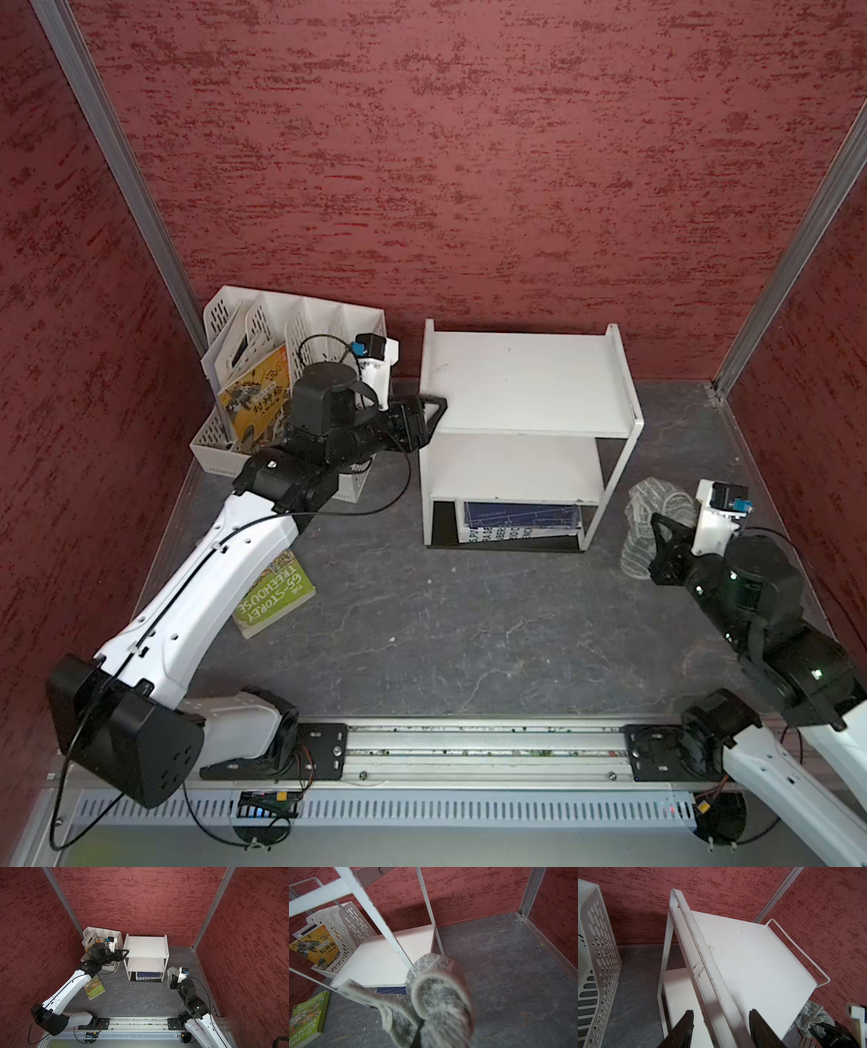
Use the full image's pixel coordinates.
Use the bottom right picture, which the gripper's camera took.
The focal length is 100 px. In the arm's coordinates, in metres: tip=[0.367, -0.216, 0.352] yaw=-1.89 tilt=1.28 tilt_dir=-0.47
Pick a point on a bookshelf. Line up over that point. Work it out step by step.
Bookshelf: pixel (758, 960)
Spot straight below the gripper: (721, 1014)
Offset right in the picture ≈ 0.064 m
Offset up in the picture ≈ 0.083 m
Picture right, in the arm's axes = (cos(yaw), sin(yaw)) = (cos(-1.89), sin(-1.89)) = (-0.314, -0.949)
Picture up, in the arm's axes = (-sin(yaw), cos(yaw)) = (0.949, -0.314)
Move = offset right × picture right + offset up × picture up = 0.064 × (-0.314, -0.949) + 0.083 × (0.949, -0.314) = (0.059, -0.087) m
Goal = tip + move = (0.367, -0.216) + (0.059, -0.087) = (0.426, -0.303) m
Length of the move = √(0.059² + (-0.087)²) = 0.105 m
Lined up before the move (within 0.02 m)? 0.105 ≥ 0.02, so no
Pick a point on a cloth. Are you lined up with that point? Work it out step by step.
Cloth: pixel (809, 1017)
Spot straight below the gripper: (721, 1014)
Offset right in the picture ≈ 0.330 m
Offset up in the picture ≈ 0.057 m (measured parallel to the ground, though from here the point appears below the landing spot)
Picture right, in the arm's axes = (cos(yaw), sin(yaw)) = (cos(-1.89), sin(-1.89)) = (-0.314, -0.949)
Picture up, in the arm's axes = (-sin(yaw), cos(yaw)) = (0.949, -0.314)
Move = offset right × picture right + offset up × picture up = 0.330 × (-0.314, -0.949) + 0.057 × (0.949, -0.314) = (-0.050, -0.331) m
Goal = tip + move = (0.367, -0.216) + (-0.050, -0.331) = (0.317, -0.547) m
Length of the move = √((-0.050)² + (-0.331)²) = 0.335 m
Lined up (within 0.02 m)? 0.335 ≥ 0.02, so no
